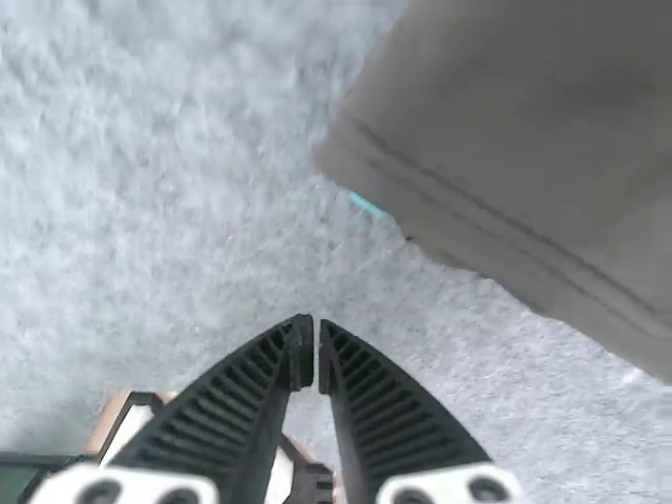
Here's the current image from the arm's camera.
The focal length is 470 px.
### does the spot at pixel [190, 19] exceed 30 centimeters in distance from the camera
No.

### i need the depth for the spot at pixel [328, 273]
Around 22.3 centimeters.

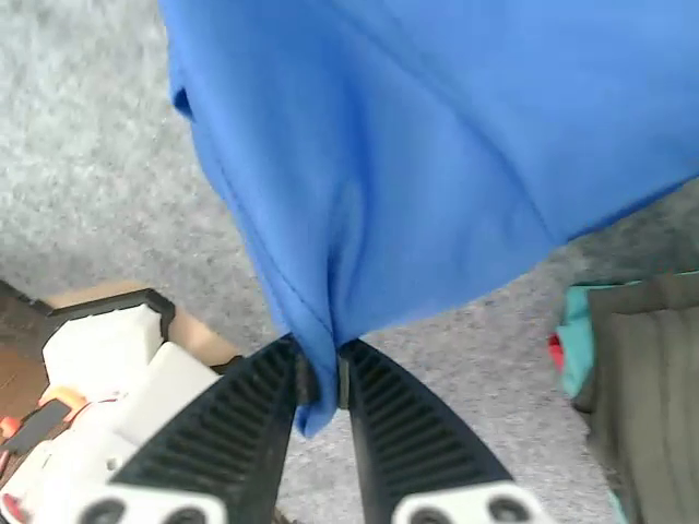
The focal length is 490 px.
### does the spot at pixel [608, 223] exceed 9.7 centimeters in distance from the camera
Yes.

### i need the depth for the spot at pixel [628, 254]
Around 18.1 centimeters.

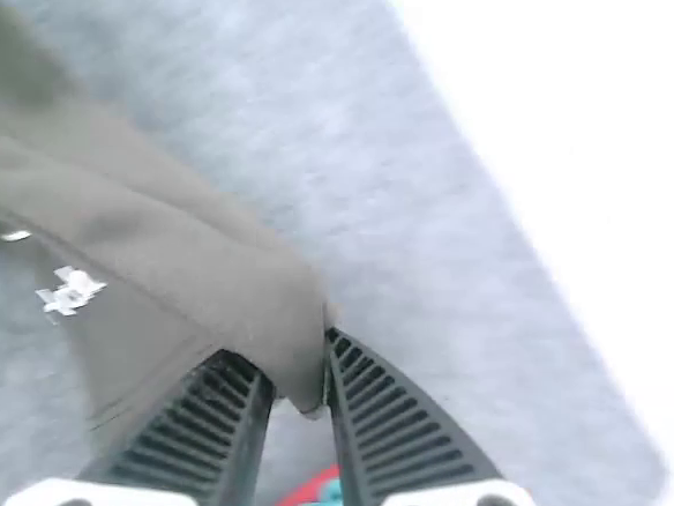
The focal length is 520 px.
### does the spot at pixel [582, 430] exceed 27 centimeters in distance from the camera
Yes.

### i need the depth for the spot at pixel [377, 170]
Around 41.6 centimeters.

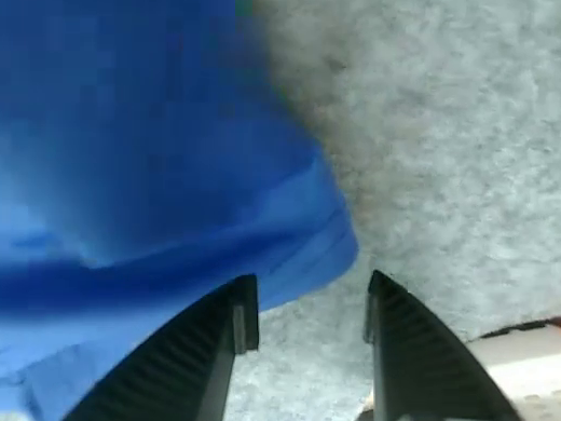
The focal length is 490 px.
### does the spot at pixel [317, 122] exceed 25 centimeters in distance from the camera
No.

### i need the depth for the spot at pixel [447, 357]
Around 9.8 centimeters.

